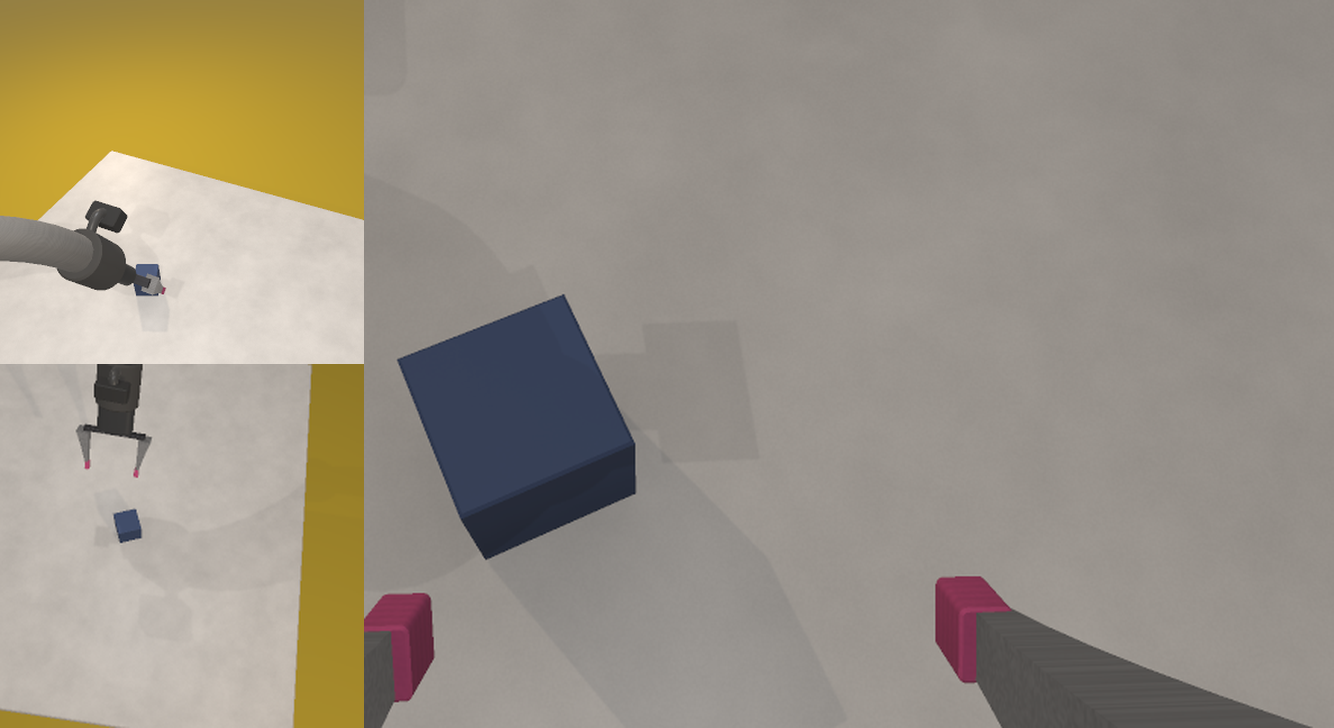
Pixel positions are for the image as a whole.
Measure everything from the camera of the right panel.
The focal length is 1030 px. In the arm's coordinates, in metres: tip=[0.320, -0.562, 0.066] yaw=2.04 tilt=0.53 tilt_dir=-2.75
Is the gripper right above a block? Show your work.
Block: at (523, 424)
Going straight down, the gripper lands at: (667, 689)
Offset right in the image ~ -0.034 m
Offset up in the image ~ 0.055 m
Image right, in the arm's axes = (cos(yaw), sin(yaw)) = (cos(2.04), sin(2.04)) = (-0.452, 0.892)
Image up, in the arm's axes = (-sin(yaw), cos(yaw)) = (-0.892, -0.452)
Move = offset right * image right + offset up * image up = -0.034 * (-0.452, 0.892) + 0.055 * (-0.892, -0.452) = (-0.034, -0.055) m
Target = tip + move = (0.320, -0.562) + (-0.034, -0.055) = (0.286, -0.617) m
Length of the move = sqrt((-0.034)**2 + (-0.055)**2) = 0.065 m
Lined up (within 0.02 m)? 0.065 >= 0.02, so no
